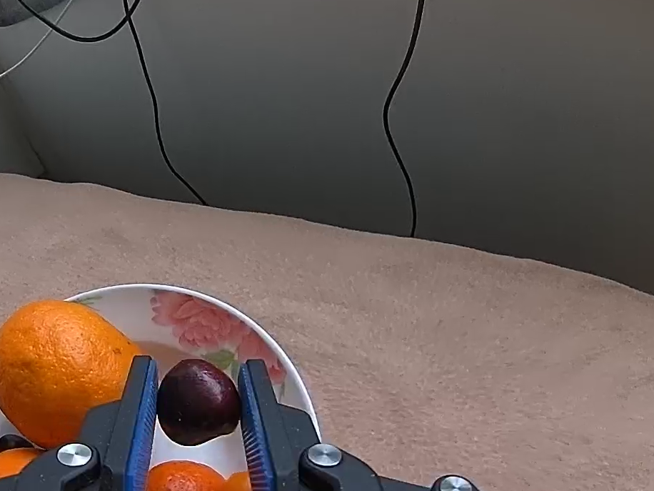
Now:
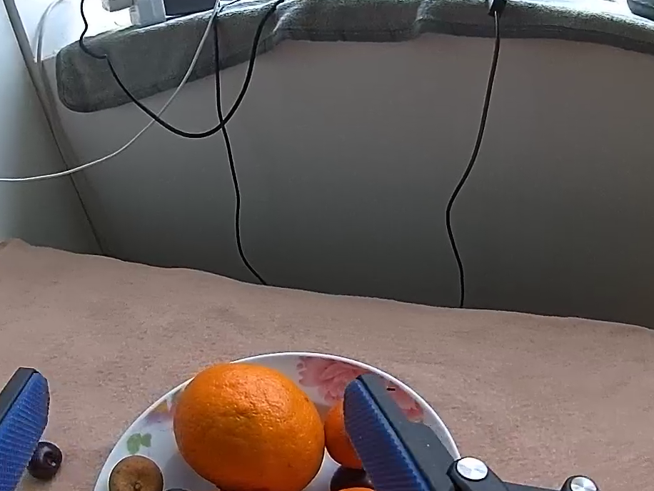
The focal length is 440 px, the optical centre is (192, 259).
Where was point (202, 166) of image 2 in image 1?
[116, 69]
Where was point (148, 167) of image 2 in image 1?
[69, 76]
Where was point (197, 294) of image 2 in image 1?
[89, 212]
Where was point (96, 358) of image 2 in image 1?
out of view
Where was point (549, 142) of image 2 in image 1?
[515, 41]
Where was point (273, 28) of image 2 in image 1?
out of view
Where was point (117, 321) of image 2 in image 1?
[10, 244]
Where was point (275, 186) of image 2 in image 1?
[193, 88]
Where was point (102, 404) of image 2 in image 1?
out of view
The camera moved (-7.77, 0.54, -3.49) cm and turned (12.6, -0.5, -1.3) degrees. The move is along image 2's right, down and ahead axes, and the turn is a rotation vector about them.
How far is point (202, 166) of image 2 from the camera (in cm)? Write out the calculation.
In image 1: (116, 69)
Lens distortion: too large to triangulate
Depth ≈ 47.2 cm
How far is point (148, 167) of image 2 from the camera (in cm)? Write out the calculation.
In image 1: (69, 76)
Lens distortion: too large to triangulate
Depth ≈ 51.9 cm
